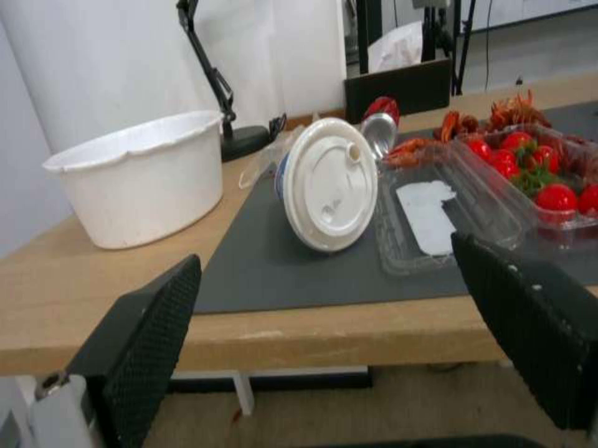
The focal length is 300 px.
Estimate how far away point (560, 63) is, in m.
2.388
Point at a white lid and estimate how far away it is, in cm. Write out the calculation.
Position in the image: (331, 181)
Endpoints: (283, 184), (377, 184)
Size in the image = 377 - 283 = 94 px
Real size ~ 8.7 cm
Distance from the camera = focal length * real size / size in the image = 300 * 8.7 / 94 = 27.8 cm
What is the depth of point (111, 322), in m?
0.084
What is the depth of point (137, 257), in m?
0.367
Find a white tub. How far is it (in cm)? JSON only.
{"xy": [144, 181], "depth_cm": 35.2}
